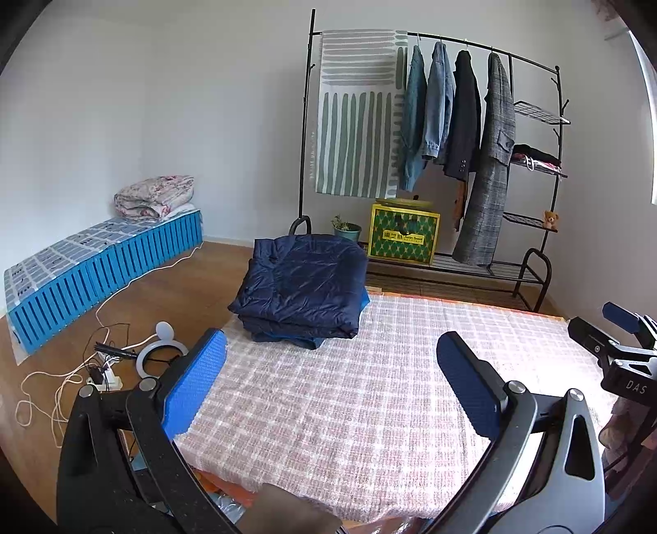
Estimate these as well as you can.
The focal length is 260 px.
1. When you look at this photo, can you tell me which of the two, the folded navy quilted jacket or the small potted plant, is positioned farther away from the camera that took it? Use a full sentence.
In terms of distance to the camera, between the folded navy quilted jacket and the small potted plant the larger belongs to the small potted plant.
2. which is nearer, the green-striped cloth or the grey checked coat
Use a full sentence.
Comparing the green-striped cloth and the grey checked coat, the smaller distance from the camera belongs to the grey checked coat.
3. Does the folded navy quilted jacket measure less than 20 inches from side to side?
Yep.
4. what depth is the yellow-and-green bag at
(in inches) Use a full sentence.
Measured from the camera, the yellow-and-green bag is 45.4 inches away.
5. Estimate how far from the lens the folded floral quilt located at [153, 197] is. (in inches) Use a full sentence.
Seen from the camera, the folded floral quilt lies at a depth of 59.5 inches.
